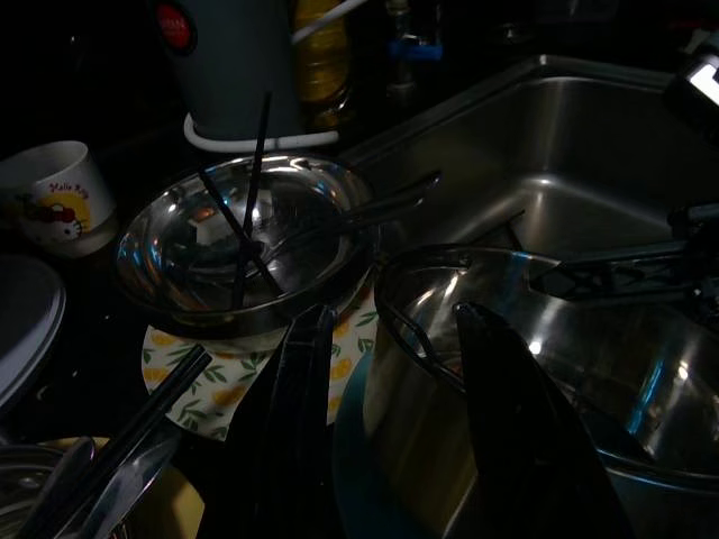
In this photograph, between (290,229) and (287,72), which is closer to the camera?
(290,229)

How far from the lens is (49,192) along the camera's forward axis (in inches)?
14.80

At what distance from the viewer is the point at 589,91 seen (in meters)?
0.630

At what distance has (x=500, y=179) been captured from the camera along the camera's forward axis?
2.274 feet

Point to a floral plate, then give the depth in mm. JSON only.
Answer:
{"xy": [212, 381], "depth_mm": 279}

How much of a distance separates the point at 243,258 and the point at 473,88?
17.39 inches

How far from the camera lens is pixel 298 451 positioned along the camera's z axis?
0.227 ft

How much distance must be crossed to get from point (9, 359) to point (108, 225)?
0.517ft

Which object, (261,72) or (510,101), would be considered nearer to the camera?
(261,72)

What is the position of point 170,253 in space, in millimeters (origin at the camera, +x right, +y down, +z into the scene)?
(-128, -11, 302)

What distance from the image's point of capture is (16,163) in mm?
402

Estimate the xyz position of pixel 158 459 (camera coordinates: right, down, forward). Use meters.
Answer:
(-0.072, 0.068, 0.159)

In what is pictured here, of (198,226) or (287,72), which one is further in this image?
(287,72)

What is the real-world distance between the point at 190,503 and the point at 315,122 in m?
0.434

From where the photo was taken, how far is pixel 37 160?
0.413m

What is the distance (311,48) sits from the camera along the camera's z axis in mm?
504

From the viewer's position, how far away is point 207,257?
30.8 cm

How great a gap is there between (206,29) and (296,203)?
7.43 inches
